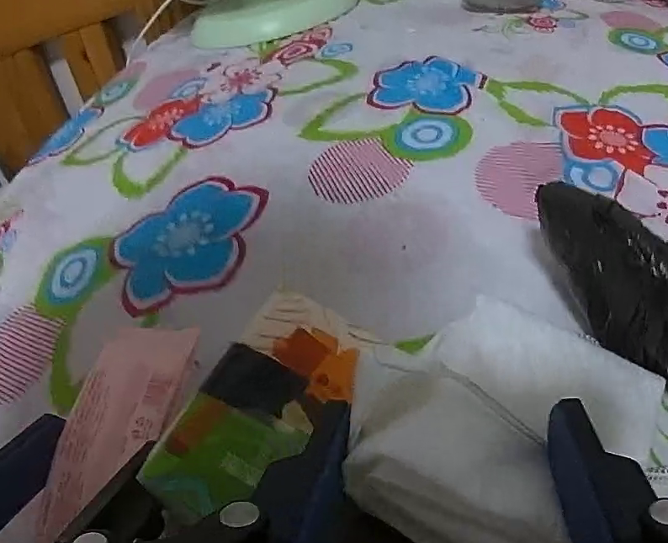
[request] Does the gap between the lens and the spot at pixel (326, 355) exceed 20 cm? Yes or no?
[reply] No
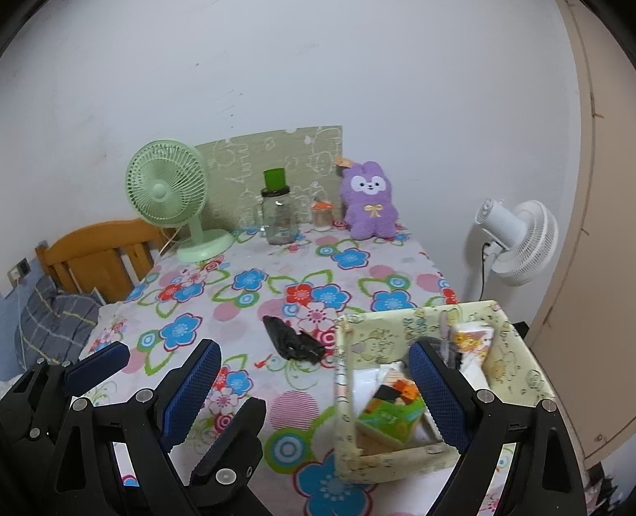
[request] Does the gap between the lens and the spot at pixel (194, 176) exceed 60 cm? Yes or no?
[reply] No
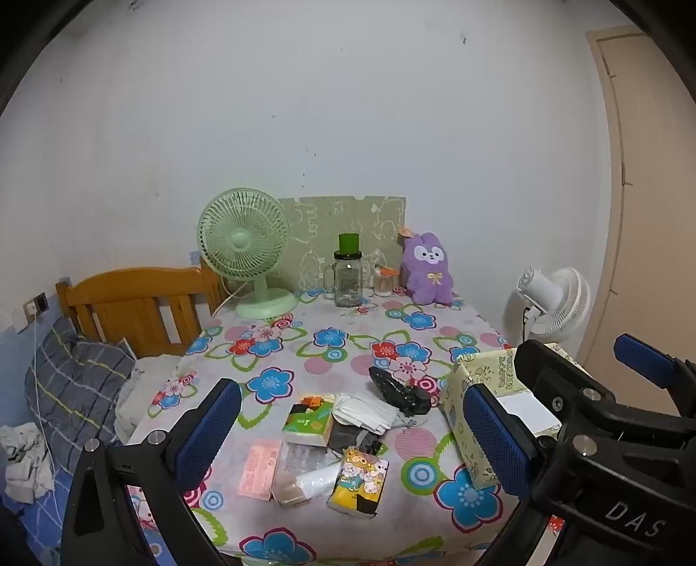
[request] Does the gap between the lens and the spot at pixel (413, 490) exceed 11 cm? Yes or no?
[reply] Yes
